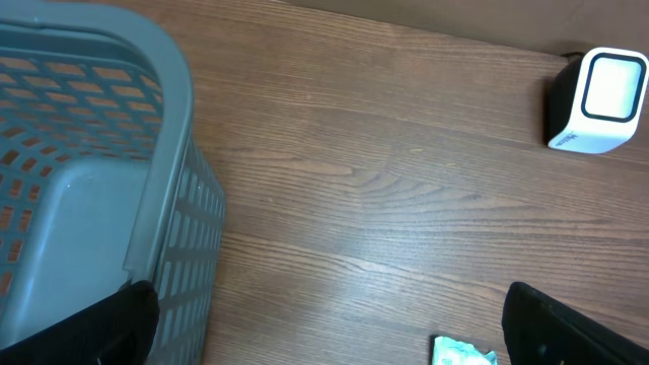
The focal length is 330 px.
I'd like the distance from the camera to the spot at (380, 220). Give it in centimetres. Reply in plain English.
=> The spot at (380, 220) sits 45.8 centimetres from the camera.
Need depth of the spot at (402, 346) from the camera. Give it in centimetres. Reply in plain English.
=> The spot at (402, 346) appears at a camera distance of 42.1 centimetres.
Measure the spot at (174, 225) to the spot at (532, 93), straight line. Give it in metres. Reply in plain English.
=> The Euclidean distance from the spot at (174, 225) to the spot at (532, 93) measures 0.539 metres.
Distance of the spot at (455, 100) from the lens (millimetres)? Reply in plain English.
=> In camera coordinates, the spot at (455, 100) has a depth of 505 millimetres.
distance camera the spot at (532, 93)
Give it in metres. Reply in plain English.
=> The estimated depth of the spot at (532, 93) from the camera is 0.511 metres.
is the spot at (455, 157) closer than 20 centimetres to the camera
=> nope
